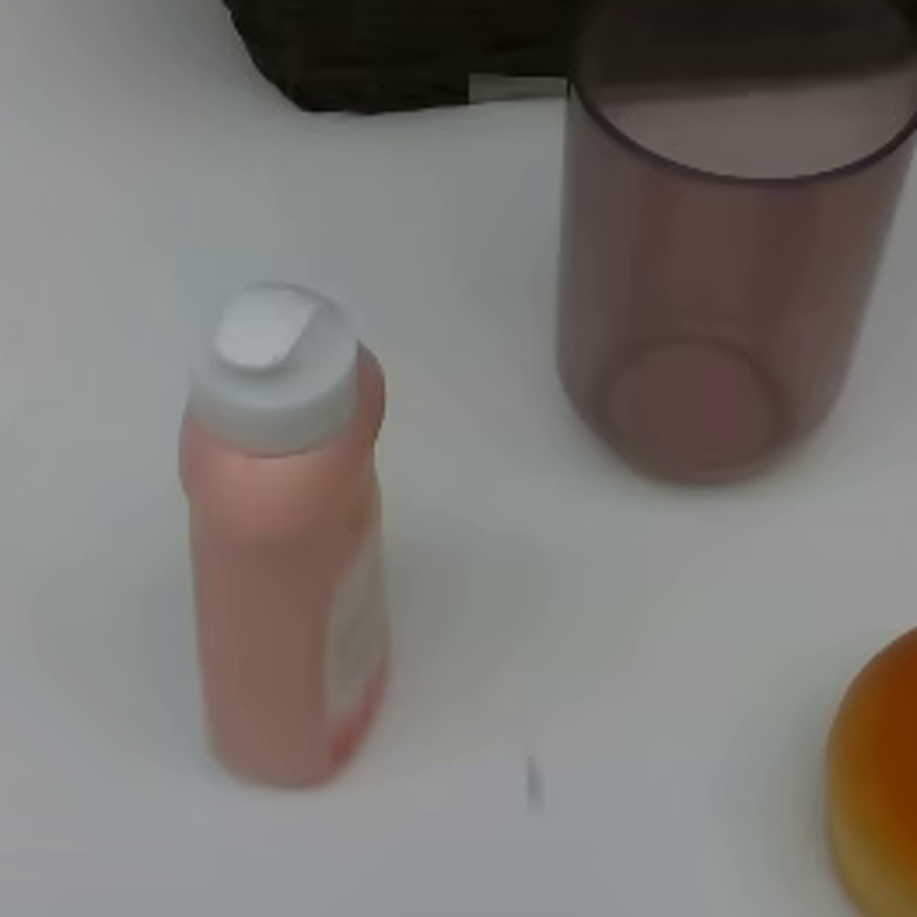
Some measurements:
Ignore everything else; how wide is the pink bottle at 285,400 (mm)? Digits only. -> 33
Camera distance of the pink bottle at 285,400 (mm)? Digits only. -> 331
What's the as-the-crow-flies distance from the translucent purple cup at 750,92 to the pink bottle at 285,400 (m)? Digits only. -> 0.137
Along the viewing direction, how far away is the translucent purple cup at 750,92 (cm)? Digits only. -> 41.6
